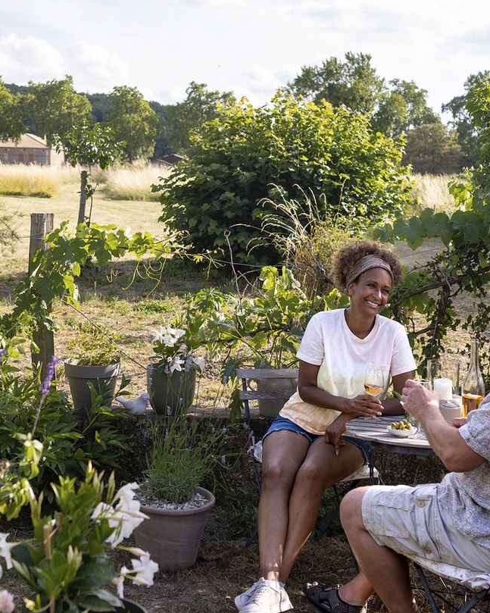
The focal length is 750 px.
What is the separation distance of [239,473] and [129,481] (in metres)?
0.54

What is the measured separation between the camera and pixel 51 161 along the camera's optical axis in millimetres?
72979

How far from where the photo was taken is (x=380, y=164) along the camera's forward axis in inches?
396

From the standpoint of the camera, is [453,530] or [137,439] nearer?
[453,530]

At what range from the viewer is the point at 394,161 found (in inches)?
423

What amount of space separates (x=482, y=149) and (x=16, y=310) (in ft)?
9.14

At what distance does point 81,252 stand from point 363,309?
5.01ft

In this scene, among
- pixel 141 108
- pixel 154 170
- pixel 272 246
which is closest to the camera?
pixel 272 246

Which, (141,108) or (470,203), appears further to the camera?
(141,108)

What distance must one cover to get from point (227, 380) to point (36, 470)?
77.6 inches

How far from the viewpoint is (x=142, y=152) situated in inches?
2751

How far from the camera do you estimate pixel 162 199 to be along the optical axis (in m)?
9.80

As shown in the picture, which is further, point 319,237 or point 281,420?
point 319,237

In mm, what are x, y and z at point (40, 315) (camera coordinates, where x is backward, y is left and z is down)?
(-3795, 1032, 45)

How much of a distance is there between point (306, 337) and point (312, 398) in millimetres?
262

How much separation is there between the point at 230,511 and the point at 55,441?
0.91 meters

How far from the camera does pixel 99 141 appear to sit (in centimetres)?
952

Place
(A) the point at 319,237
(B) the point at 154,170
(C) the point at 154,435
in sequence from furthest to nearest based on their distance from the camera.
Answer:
(B) the point at 154,170 → (A) the point at 319,237 → (C) the point at 154,435

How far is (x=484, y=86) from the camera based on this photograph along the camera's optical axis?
14.9 ft

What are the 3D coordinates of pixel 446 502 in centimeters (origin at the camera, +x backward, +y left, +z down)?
(-219, -58, 57)

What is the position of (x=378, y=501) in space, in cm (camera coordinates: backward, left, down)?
(-233, -41, 60)

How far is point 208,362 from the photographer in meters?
5.37

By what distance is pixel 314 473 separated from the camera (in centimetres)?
290
